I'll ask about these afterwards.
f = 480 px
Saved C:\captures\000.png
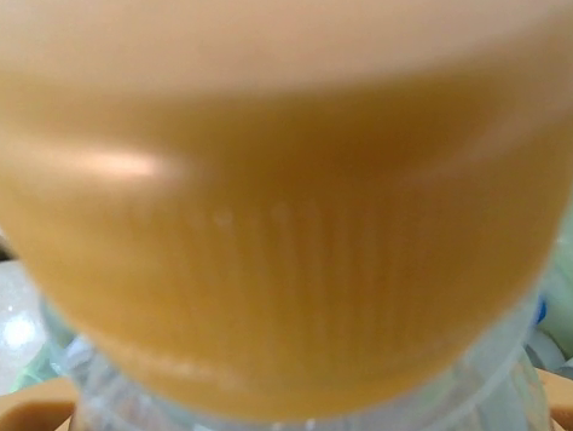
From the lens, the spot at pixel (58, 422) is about 74 mm away.
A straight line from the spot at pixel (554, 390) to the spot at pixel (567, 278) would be 181 mm long.
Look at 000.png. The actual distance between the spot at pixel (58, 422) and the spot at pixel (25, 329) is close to 635 mm.
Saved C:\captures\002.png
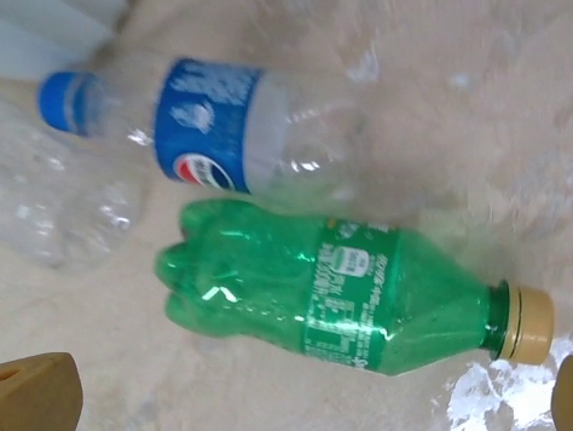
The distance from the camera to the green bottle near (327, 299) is 178 mm.
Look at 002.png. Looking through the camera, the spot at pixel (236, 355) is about 255 mm away.
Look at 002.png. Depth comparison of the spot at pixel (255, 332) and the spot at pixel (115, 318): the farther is the spot at pixel (115, 318).
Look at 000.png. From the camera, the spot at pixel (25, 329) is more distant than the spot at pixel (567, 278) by 397 mm.
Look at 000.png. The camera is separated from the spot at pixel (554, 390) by 73 mm.
